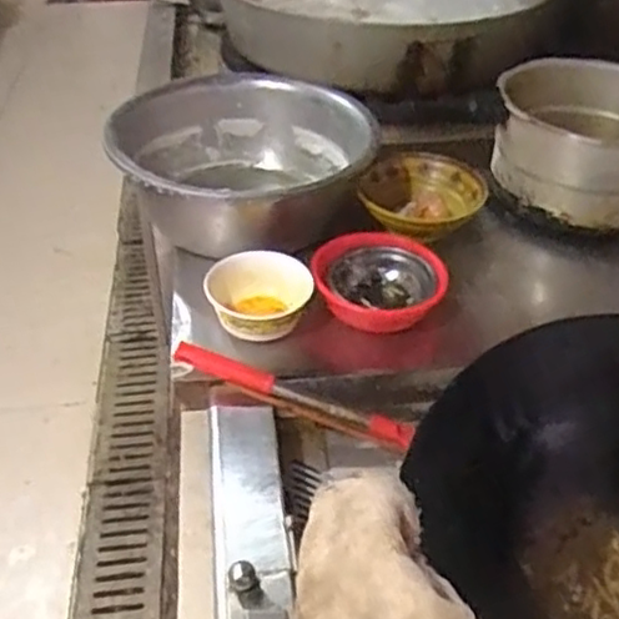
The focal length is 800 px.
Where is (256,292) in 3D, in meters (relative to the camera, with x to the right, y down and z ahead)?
(-0.073, -0.024, 1.098)

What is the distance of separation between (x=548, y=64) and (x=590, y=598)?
0.83 meters

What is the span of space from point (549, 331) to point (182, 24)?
4.454ft

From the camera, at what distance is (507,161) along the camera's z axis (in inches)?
47.28

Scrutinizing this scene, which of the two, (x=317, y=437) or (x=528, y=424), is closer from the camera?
(x=528, y=424)

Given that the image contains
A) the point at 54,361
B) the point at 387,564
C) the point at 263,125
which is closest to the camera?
the point at 387,564

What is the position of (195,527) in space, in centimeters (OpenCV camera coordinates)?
(-24.8, 47.1, 174.0)

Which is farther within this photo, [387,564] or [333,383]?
[333,383]

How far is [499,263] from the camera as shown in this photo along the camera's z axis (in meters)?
1.21

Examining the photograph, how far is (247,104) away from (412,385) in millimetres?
561

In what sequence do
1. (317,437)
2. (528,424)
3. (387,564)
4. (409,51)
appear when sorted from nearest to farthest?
(387,564), (528,424), (317,437), (409,51)

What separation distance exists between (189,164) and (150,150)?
0.08 m

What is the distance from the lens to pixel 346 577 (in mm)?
595

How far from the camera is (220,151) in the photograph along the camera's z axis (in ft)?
4.33

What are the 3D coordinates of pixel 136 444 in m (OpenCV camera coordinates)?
(-0.411, 0.321, 1.897)

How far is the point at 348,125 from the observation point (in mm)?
1246

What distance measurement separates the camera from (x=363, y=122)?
1.21 meters

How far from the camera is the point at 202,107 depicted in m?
1.27

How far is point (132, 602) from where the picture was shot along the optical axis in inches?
63.86

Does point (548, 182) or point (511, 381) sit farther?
point (548, 182)

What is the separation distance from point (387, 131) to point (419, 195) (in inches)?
14.36

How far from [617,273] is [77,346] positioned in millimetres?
1400

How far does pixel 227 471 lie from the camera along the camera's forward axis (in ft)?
2.98
